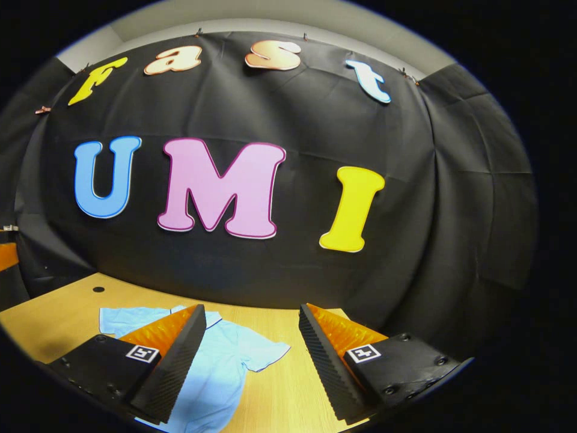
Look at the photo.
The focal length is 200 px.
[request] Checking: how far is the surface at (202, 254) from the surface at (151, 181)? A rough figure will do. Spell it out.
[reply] Thirty-one centimetres
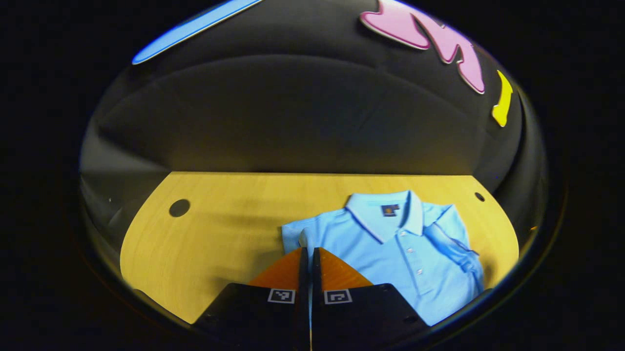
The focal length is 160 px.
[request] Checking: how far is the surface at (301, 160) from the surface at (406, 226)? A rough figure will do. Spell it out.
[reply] Twenty-three centimetres
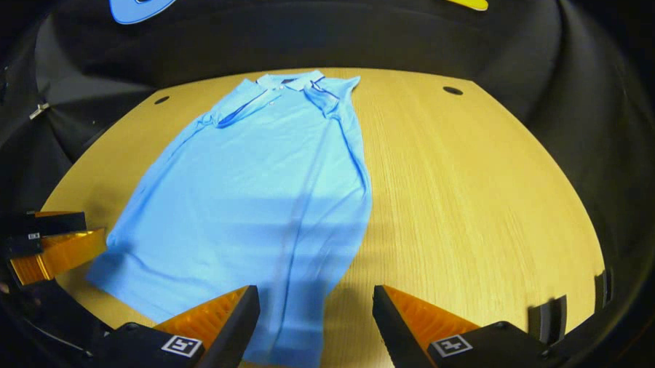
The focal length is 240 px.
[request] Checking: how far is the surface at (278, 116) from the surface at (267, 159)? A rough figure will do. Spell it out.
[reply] Thirteen centimetres
